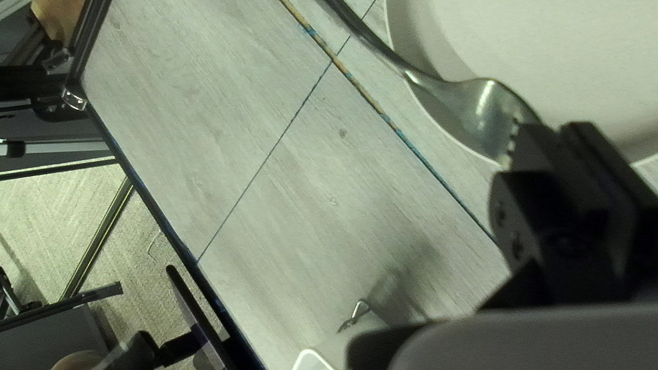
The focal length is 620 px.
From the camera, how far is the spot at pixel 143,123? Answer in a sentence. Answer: I'd say 73.0 cm.
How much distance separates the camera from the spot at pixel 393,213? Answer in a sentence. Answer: It's roughly 53.3 cm from the lens.
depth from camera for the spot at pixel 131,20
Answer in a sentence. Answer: I'd estimate 71.0 cm.
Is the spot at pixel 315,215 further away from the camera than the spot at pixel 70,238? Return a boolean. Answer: false
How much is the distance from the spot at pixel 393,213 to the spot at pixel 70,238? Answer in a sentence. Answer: I'd say 242.3 cm.
